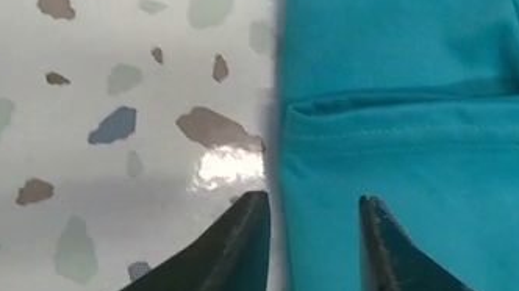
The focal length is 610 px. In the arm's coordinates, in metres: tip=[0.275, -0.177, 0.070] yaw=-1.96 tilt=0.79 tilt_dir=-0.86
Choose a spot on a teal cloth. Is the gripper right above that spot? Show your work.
Teal cloth: pixel (515, 64)
Where the gripper would land: (241, 152)
Offset right in the image ≈ 0.105 m
Offset up in the image ≈ 0.027 m
Image right, in the arm's axes = (cos(yaw), sin(yaw)) = (cos(-1.96), sin(-1.96)) = (-0.379, -0.925)
Image up, in the arm's axes = (-sin(yaw), cos(yaw)) = (0.925, -0.379)
Move = offset right · image right + offset up · image up = 0.105 · (-0.379, -0.925) + 0.027 · (0.925, -0.379) = (-0.015, -0.107) m
New position = tip + move = (0.275, -0.177) + (-0.015, -0.107) = (0.260, -0.284) m
Distance to move = √((-0.015)² + (-0.107)²) = 0.108 m
Lined up (within 0.02 m)? 0.108 ≥ 0.02, so no
